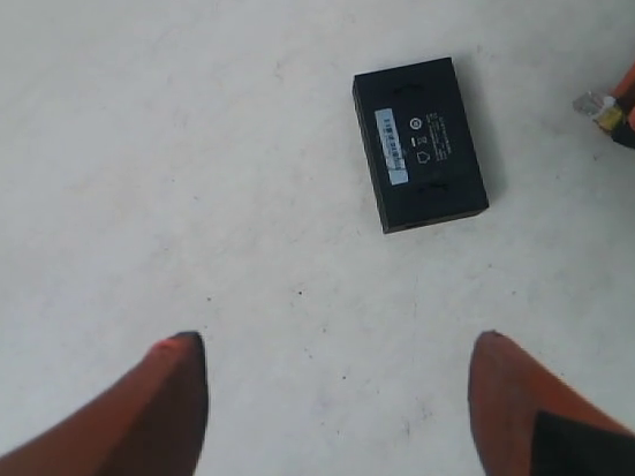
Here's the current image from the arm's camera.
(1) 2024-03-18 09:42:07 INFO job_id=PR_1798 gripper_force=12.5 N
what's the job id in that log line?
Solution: the job id is PR_1798.
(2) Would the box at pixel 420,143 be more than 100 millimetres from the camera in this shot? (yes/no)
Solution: Yes
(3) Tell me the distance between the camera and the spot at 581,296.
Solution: ~296 millimetres
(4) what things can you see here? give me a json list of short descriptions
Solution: ["black rectangular block with a barcode label", "orange and black object with a clear tip, partly cut off", "two blurry gripper fingers", "pale speckled surface"]
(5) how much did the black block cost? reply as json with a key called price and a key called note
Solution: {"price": null, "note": "can't tell the price from a photo"}
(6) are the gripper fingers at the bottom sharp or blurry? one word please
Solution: blurry
